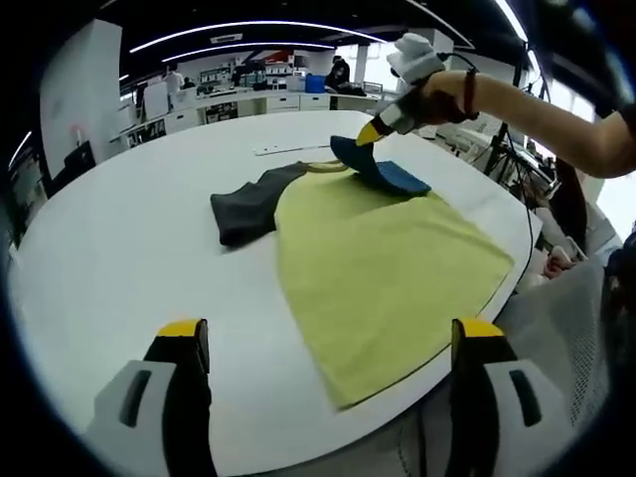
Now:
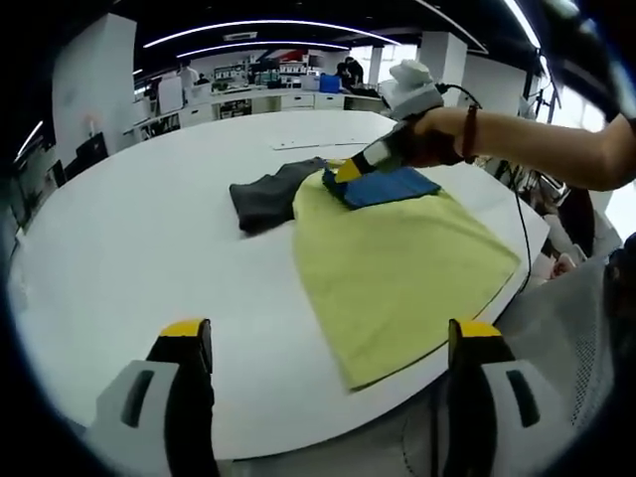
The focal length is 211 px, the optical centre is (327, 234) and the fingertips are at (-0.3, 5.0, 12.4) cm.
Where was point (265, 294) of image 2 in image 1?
[248, 311]
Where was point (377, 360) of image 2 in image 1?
[365, 376]
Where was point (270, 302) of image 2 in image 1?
[254, 319]
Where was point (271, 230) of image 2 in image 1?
[253, 242]
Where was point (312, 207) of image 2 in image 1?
[295, 215]
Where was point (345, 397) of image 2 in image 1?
[333, 416]
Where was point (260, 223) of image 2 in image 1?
[242, 236]
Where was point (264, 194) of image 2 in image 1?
[245, 205]
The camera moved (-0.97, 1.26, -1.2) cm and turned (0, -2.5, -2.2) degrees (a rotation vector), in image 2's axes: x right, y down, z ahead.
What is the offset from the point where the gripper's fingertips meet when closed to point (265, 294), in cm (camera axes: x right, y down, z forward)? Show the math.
Same point in image 1: (248, 311)
Lens distortion: too large to triangulate
Depth ≈ 21.6 cm
Right of the camera ≈ -6.7 cm
Down from the camera ≈ 6.5 cm
From the fingertips = (right, down, depth) - fingertips = (-6.7, 6.5, 21.6) - (-0.3, 5.0, 12.4) = (-6.4, 1.5, 9.2) cm
If I closed now, would that point be between the fingertips? no
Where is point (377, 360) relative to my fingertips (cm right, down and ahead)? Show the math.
Same point in image 1: (365, 376)
Lens distortion: too large to triangulate
Depth ≈ 16.9 cm
Right of the camera ≈ 4.7 cm
Down from the camera ≈ 11.8 cm
From the fingertips = (right, down, depth) - fingertips = (4.7, 11.8, 16.9) - (-0.3, 5.0, 12.4) = (5.0, 6.8, 4.5) cm
If I closed now, would that point be between the fingertips? no
